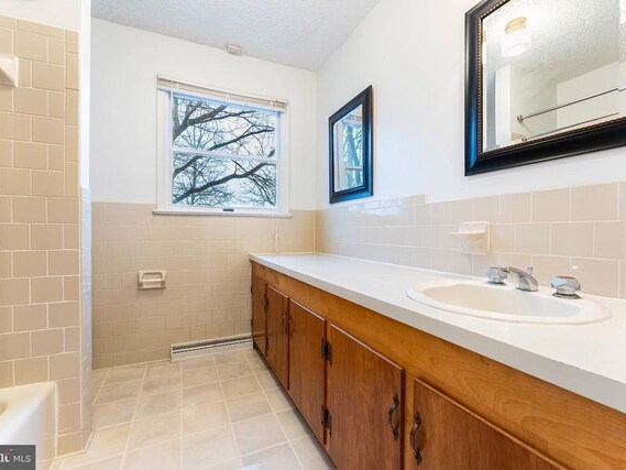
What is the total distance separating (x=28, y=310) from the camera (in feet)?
4.17

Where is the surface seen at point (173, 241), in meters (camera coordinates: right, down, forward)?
(-1.13, 0.05, 2.28)

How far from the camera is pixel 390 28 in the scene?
5.88 ft

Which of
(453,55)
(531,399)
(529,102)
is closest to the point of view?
(531,399)

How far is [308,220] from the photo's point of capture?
2.76m

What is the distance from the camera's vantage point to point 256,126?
104 inches

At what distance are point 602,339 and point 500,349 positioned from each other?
0.69ft

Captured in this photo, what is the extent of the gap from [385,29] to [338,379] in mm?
2056

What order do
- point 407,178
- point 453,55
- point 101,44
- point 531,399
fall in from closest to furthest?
point 531,399
point 453,55
point 407,178
point 101,44

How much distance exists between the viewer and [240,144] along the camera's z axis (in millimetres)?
2562

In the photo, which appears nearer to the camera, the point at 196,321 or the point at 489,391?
the point at 489,391

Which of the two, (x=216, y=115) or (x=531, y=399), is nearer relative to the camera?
(x=531, y=399)

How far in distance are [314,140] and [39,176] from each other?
2.05 m

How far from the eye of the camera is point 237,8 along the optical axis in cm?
196

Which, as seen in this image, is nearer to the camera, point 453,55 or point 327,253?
point 453,55

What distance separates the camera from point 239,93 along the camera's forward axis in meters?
2.47

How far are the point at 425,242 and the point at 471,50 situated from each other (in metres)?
0.91

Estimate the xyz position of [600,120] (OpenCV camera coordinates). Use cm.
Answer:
(91, -36, 90)

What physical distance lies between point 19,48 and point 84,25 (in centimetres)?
32

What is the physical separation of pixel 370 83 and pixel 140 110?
5.74 ft

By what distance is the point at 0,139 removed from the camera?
1238mm

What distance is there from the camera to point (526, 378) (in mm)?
509

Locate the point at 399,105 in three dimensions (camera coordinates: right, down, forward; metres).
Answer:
(0.52, -0.78, 1.71)
